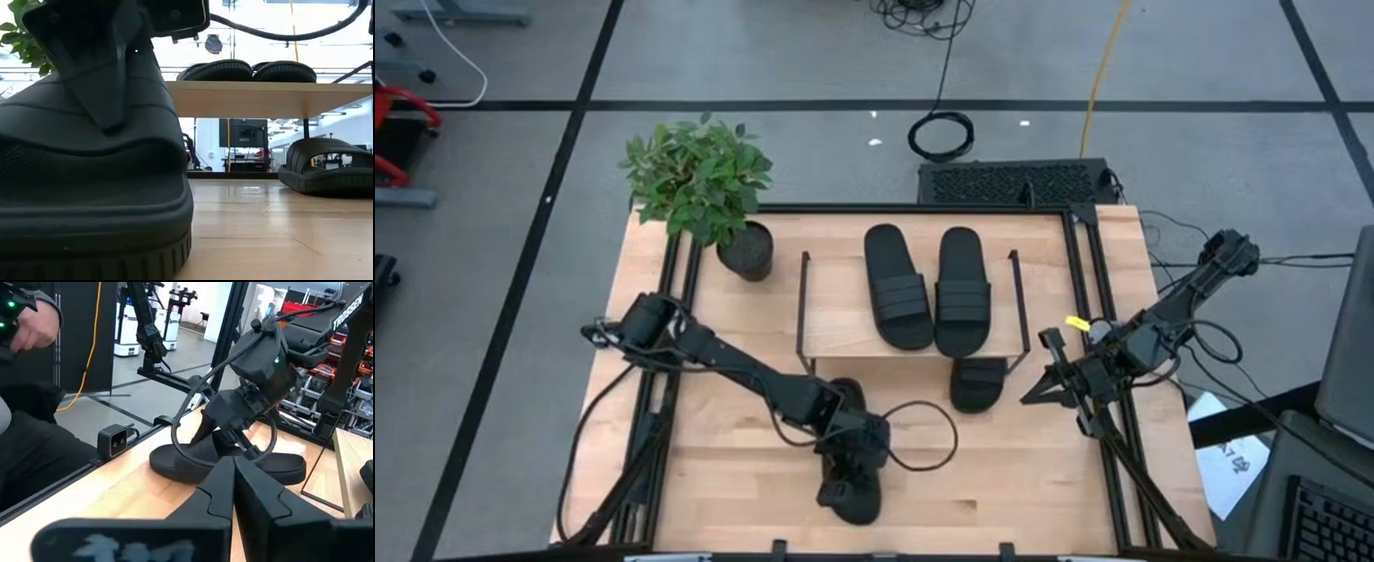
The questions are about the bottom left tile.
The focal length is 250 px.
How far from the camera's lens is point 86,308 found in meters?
2.002

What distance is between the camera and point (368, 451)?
1.064 ft

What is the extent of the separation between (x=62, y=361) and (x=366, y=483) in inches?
86.74

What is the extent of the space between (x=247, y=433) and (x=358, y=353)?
31.7 centimetres

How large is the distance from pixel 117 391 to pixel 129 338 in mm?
1188

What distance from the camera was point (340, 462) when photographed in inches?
11.61

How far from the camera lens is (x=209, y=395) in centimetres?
43.3

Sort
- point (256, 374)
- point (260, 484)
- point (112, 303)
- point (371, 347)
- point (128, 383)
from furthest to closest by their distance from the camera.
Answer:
point (128, 383), point (112, 303), point (371, 347), point (256, 374), point (260, 484)

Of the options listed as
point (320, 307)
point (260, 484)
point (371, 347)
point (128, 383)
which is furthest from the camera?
point (128, 383)

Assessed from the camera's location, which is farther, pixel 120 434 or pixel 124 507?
pixel 120 434

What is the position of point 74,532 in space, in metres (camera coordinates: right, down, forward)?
(-0.015, 0.015, 0.036)

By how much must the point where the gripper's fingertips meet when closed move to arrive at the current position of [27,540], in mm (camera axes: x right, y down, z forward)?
(-193, 111, 178)

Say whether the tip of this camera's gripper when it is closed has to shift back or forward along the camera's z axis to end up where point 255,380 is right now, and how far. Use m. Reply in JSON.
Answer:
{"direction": "forward", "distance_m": 0.218}

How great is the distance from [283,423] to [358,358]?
0.243 meters

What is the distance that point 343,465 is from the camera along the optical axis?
278 millimetres

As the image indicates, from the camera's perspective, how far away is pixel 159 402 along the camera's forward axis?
8.187 feet

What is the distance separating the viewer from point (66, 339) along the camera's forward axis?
198.4 centimetres

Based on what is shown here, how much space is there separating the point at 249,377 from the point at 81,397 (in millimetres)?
2156

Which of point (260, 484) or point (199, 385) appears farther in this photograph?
point (199, 385)

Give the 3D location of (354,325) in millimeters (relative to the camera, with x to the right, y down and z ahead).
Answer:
(367, -209, 513)

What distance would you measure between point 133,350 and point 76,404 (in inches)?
65.00

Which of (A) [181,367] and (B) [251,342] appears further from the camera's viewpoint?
(A) [181,367]

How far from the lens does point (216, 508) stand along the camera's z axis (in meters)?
0.060

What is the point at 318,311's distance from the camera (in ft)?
1.265

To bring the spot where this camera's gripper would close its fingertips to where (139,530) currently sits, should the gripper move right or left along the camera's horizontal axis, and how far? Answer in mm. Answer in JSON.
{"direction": "left", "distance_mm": 26}

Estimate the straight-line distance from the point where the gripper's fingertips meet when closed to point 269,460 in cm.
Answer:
35.1

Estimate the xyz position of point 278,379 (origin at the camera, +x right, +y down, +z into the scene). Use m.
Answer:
(0.132, -0.061, 0.351)
